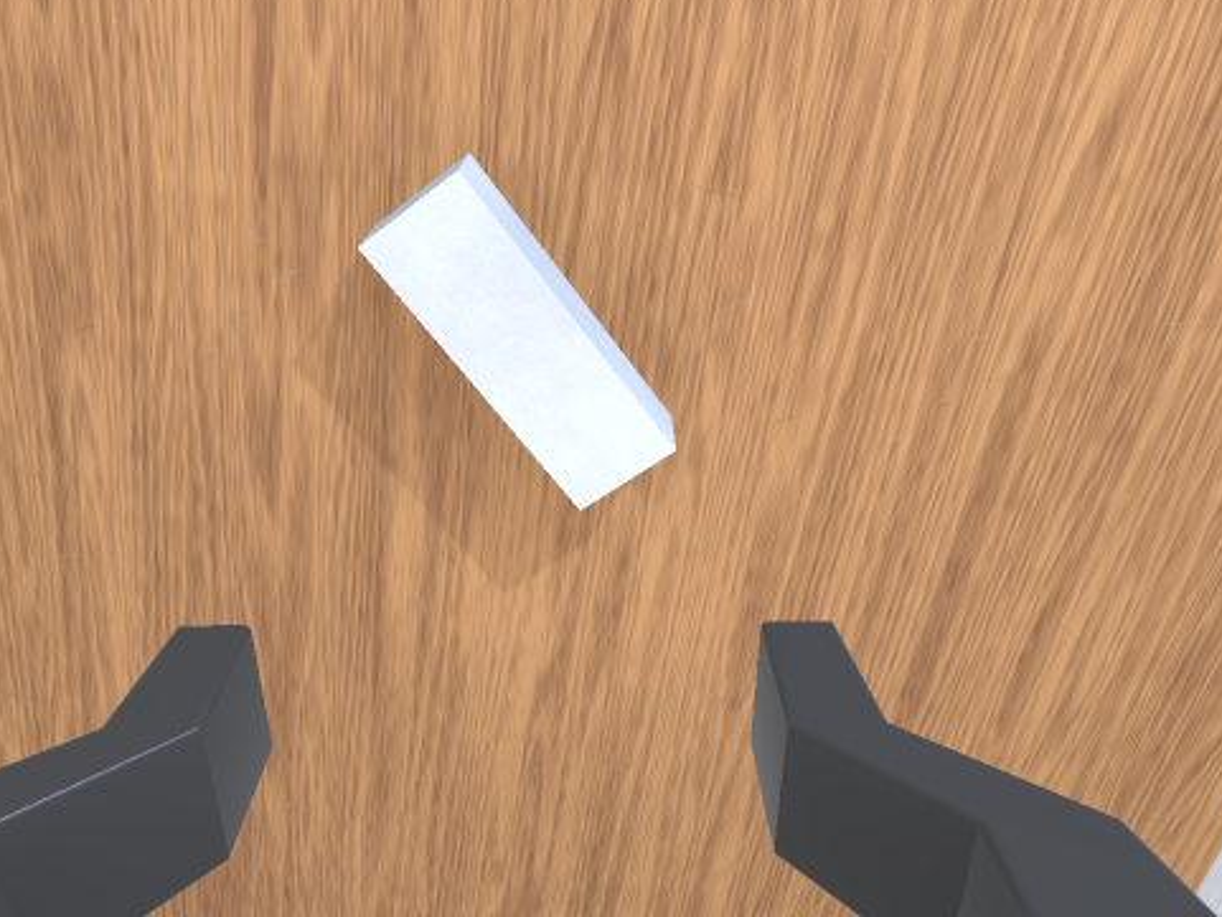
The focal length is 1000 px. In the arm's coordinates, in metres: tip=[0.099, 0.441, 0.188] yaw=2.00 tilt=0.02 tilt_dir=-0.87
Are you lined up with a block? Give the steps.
Block: at (519, 334)
Going straight down, the gripper lands at: (550, 364)
Error right in the image ≈ -0.007 m
Error up in the image ≈ 0.007 m
Image right, in the arm's axes = (cos(yaw), sin(yaw)) = (cos(2.00), sin(2.00)) = (-0.416, 0.909)
Image up, in the arm's axes = (-sin(yaw), cos(yaw)) = (-0.909, -0.416)
Move = error right × image right + error up × image up = -0.007 × (-0.416, 0.909) + 0.007 × (-0.909, -0.416) = (-0.003, -0.009) m
Goal = tip + move = (0.099, 0.441) + (-0.003, -0.009) = (0.096, 0.432) m
Length of the move = √((-0.003)² + (-0.009)²) = 0.009 m
Lined up (within 0.02 m)? 0.009 < 0.02, so yes
